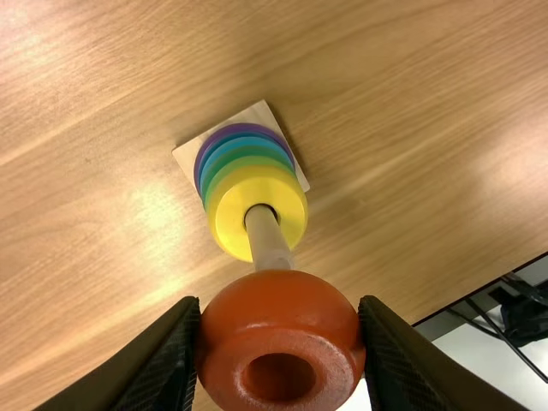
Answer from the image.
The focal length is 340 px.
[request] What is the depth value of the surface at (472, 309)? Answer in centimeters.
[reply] Estimated at 39.0 centimetres.
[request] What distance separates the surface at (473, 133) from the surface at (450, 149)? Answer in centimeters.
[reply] That's roughly 2.6 centimetres.
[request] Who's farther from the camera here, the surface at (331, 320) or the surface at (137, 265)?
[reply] The surface at (137, 265), by depth.
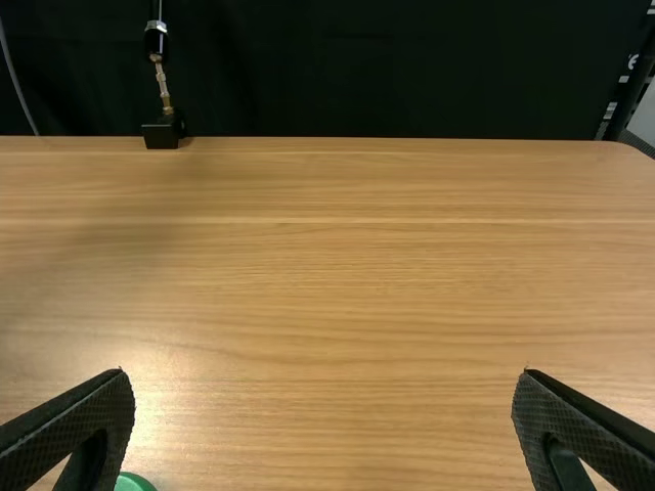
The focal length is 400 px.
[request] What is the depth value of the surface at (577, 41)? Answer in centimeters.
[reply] Estimated at 71.4 centimetres.
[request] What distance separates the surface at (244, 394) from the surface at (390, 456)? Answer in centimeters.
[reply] That's roughly 9.7 centimetres.
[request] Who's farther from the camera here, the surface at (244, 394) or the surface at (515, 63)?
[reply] The surface at (515, 63), by depth.
